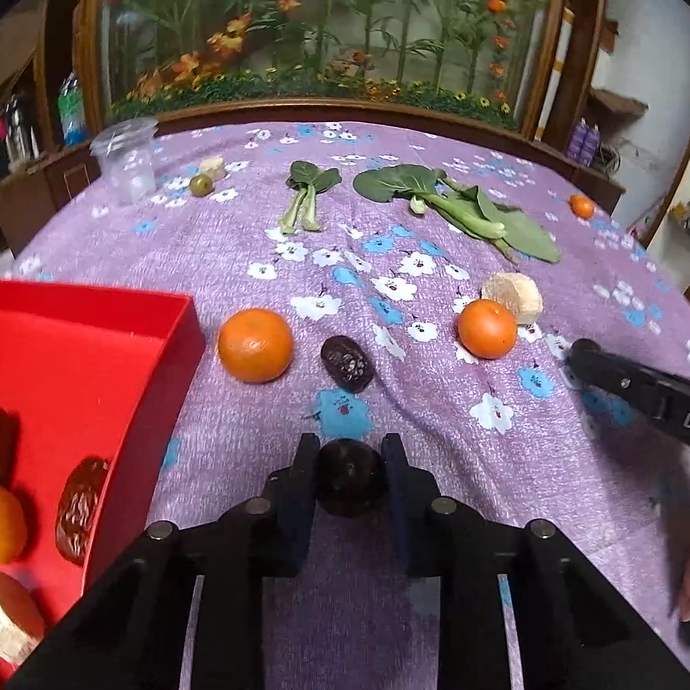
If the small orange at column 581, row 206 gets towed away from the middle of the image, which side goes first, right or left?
right

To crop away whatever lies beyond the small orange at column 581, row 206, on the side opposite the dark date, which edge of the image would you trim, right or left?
right

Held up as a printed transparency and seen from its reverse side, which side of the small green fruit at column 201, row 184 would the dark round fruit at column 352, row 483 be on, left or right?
left

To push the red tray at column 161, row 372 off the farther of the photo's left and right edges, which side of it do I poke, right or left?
left

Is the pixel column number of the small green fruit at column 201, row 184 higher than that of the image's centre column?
no

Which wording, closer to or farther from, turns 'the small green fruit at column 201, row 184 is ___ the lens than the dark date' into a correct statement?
farther from

